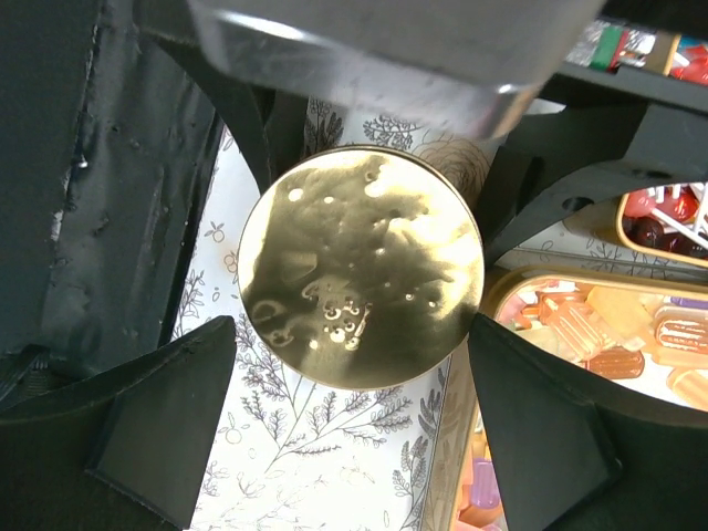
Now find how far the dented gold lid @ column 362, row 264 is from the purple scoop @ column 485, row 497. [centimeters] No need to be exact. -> 15 cm
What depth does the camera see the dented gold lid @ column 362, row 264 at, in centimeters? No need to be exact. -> 14 cm
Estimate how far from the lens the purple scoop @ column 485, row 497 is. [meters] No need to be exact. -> 0.21 m
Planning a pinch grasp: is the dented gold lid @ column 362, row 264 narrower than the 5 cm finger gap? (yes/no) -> no
